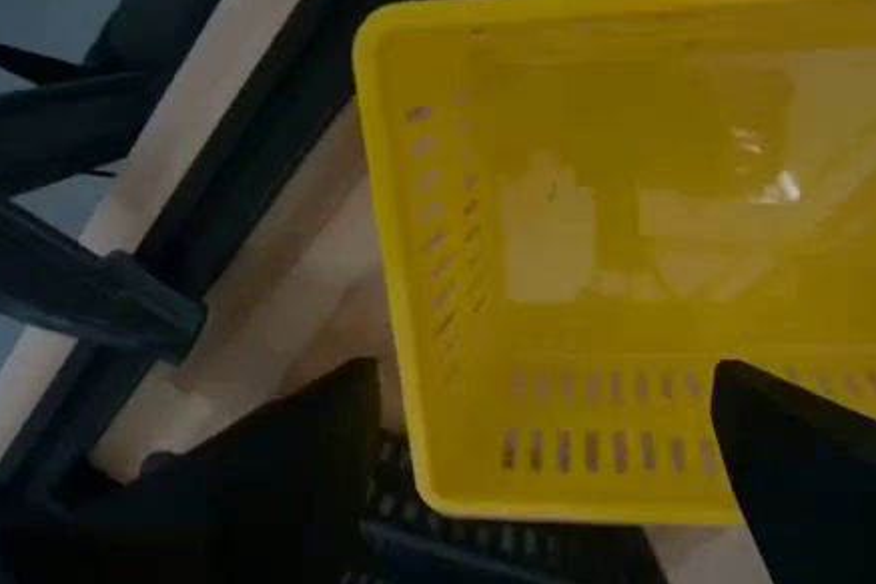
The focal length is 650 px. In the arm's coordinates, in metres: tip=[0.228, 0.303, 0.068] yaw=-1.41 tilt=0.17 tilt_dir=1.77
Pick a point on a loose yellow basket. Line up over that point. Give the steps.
Loose yellow basket: pixel (756, 215)
Spot straight below the gripper: (584, 255)
Offset right in the picture ≈ 0.045 m
Offset up in the picture ≈ 0.013 m
Picture right, in the arm's axes = (cos(yaw), sin(yaw)) = (cos(-1.41), sin(-1.41)) = (0.160, -0.987)
Picture up, in the arm's axes = (-sin(yaw), cos(yaw)) = (0.987, 0.160)
Move = offset right × picture right + offset up × picture up = 0.045 × (0.160, -0.987) + 0.013 × (0.987, 0.160) = (0.020, -0.042) m
New position = tip + move = (0.228, 0.303) + (0.020, -0.042) = (0.248, 0.261) m
Length of the move = √(0.020² + (-0.042)²) = 0.047 m
Already lined up (within 0.02 m)? 0.047 ≥ 0.02, so no
